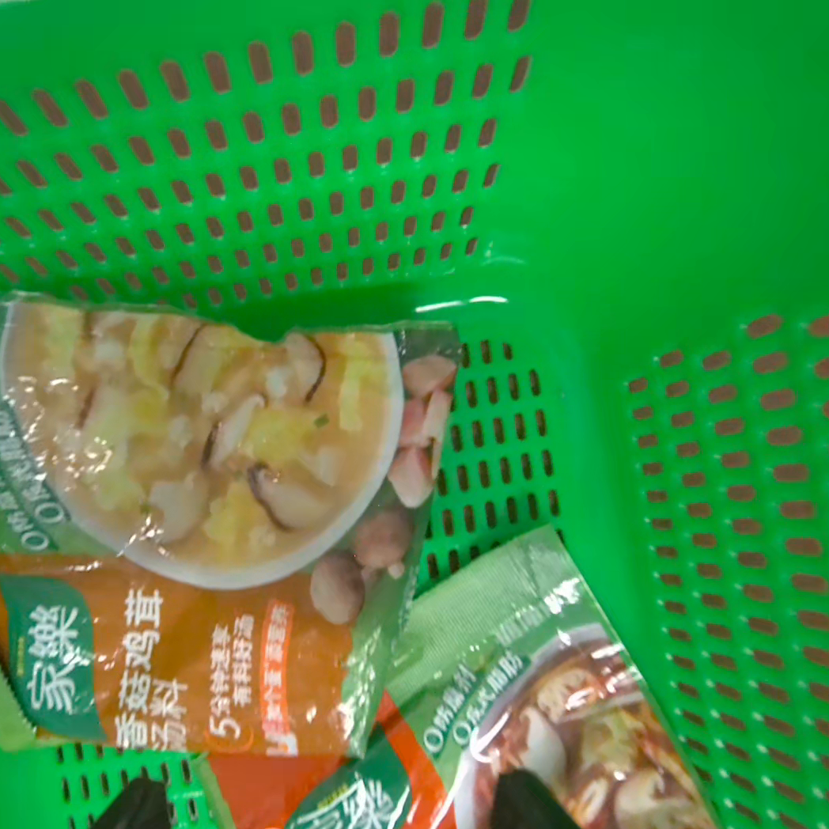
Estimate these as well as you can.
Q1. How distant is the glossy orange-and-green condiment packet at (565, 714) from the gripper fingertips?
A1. 9.9 cm

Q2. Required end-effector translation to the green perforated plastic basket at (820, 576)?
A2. Right by 10.1 cm / up by 2.2 cm / forward by 2.8 cm

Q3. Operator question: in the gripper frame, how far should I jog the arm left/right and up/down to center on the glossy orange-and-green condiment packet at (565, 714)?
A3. Right by 7.0 cm / down by 4.5 cm

